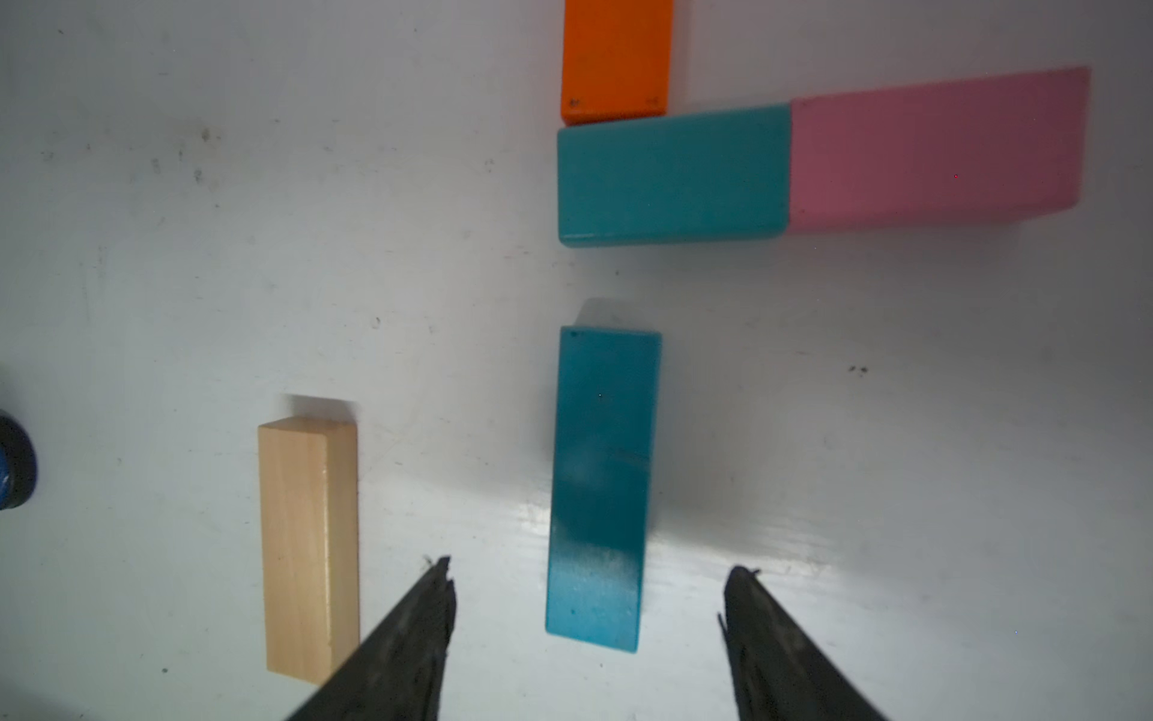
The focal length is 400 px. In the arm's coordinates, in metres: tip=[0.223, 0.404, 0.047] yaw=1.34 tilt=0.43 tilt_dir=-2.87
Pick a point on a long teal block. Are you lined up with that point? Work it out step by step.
Long teal block: pixel (598, 468)
Going straight down, the gripper lands at: (612, 537)
Error right in the picture: about -0.005 m
Error up in the picture: about 0.019 m
Picture right, in the arm's axes = (cos(yaw), sin(yaw)) = (cos(1.34), sin(1.34)) = (0.229, 0.973)
Picture up, in the arm's axes = (-sin(yaw), cos(yaw)) = (-0.973, 0.229)
Move = error right * picture right + error up * picture up = -0.005 * (0.229, 0.973) + 0.019 * (-0.973, 0.229) = (-0.020, -0.001) m
New position = tip + move = (0.223, 0.404) + (-0.020, -0.001) = (0.203, 0.403) m
Distance to move = sqrt((-0.020)^2 + (-0.001)^2) = 0.02002 m
Lined up (within 0.02 m)? 0.02002 >= 0.02, so no
